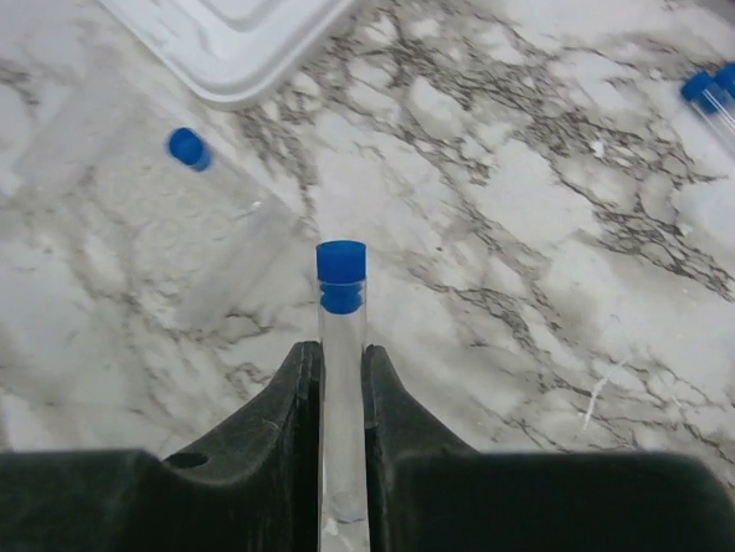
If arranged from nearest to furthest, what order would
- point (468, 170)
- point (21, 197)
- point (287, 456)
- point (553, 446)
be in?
point (287, 456) < point (553, 446) < point (468, 170) < point (21, 197)

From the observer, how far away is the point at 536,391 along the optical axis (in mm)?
246

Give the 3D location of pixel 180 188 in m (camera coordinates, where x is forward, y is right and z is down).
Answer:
(0.300, -0.104, -0.049)

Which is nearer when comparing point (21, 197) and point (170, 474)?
point (170, 474)

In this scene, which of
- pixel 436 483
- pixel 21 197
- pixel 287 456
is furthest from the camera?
pixel 21 197

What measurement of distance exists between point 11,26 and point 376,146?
0.26 m

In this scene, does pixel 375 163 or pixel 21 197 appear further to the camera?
pixel 21 197

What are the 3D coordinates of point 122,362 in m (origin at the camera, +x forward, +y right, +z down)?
(0.285, -0.131, 0.046)

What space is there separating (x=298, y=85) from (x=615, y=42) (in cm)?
16.6

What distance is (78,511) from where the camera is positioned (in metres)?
0.03

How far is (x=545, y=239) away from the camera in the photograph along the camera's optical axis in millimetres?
260

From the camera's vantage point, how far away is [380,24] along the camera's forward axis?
0.981 feet

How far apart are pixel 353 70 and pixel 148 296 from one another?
0.17 metres

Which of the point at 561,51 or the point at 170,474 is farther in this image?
the point at 561,51

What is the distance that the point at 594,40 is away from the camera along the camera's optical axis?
0.28 m

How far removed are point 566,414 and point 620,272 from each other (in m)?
0.07

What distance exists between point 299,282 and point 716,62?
0.759ft

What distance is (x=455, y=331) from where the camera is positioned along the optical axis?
258 mm

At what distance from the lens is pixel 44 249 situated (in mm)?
308

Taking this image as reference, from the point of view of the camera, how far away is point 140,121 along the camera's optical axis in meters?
0.31

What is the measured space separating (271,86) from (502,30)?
126 mm

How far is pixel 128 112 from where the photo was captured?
31.6cm

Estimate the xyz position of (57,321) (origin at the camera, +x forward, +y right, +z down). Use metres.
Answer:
(0.297, -0.173, 0.025)
